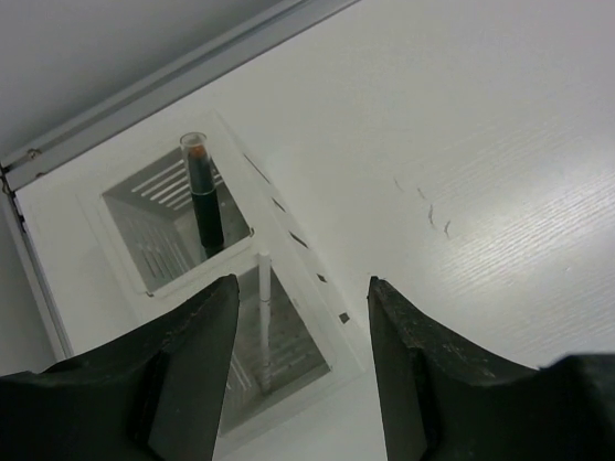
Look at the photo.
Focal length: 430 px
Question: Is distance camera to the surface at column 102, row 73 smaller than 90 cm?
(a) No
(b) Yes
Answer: (b)

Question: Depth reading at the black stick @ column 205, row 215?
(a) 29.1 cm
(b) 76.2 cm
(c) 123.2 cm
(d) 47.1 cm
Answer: (a)

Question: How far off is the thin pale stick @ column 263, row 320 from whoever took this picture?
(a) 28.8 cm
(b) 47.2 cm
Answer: (a)

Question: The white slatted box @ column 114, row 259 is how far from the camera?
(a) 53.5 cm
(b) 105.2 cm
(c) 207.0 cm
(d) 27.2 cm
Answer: (d)

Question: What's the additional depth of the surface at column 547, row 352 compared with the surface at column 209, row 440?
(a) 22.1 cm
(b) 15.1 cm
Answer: (a)

